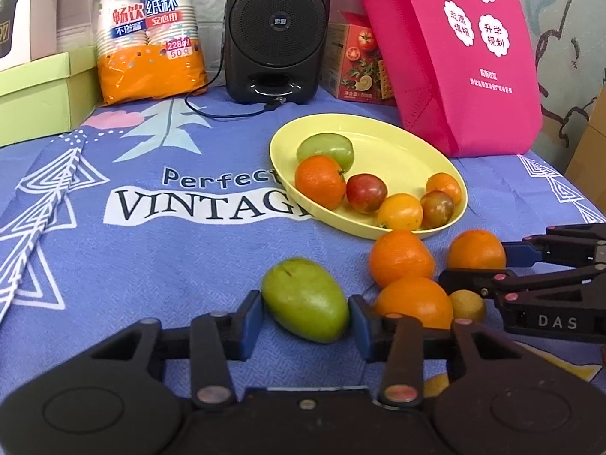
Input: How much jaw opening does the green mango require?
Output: 4.6 centimeters
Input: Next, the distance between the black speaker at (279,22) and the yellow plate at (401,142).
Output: 20.5 centimeters
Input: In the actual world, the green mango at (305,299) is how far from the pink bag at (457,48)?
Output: 38.5 centimeters
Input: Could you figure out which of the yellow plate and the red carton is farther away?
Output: the red carton
